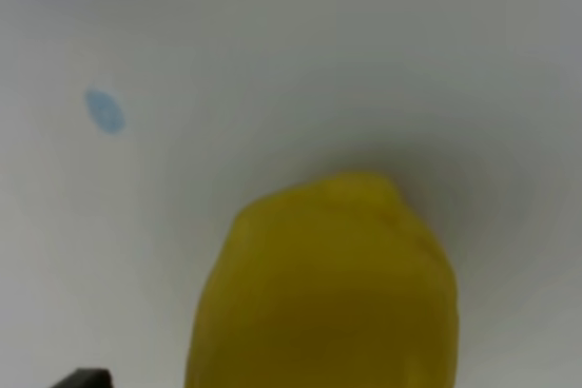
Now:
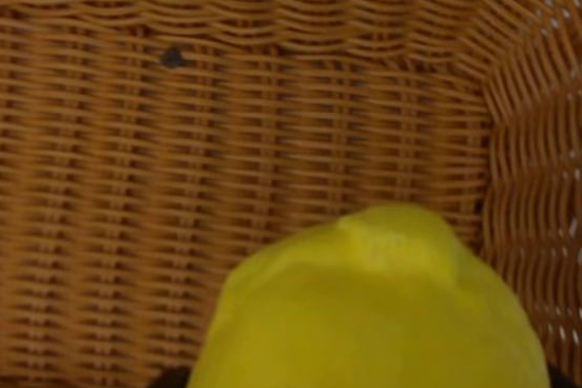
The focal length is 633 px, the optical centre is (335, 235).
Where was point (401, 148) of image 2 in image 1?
out of view
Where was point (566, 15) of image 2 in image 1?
out of view
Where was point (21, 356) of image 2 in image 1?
out of view
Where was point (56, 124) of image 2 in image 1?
out of view
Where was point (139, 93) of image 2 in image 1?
out of view
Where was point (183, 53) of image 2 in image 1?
out of view
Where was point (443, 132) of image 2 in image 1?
out of view
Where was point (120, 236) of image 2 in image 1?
out of view
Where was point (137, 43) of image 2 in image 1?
out of view
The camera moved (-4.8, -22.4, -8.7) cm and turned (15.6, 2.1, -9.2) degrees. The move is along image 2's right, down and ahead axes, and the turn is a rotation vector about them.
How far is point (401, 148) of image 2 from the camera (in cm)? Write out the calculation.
Same point in image 1: out of view, so can't triangulate
Depth ≈ 23.2 cm
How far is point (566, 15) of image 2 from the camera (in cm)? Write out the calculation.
Same point in image 1: out of view, so can't triangulate
Depth ≈ 19.6 cm
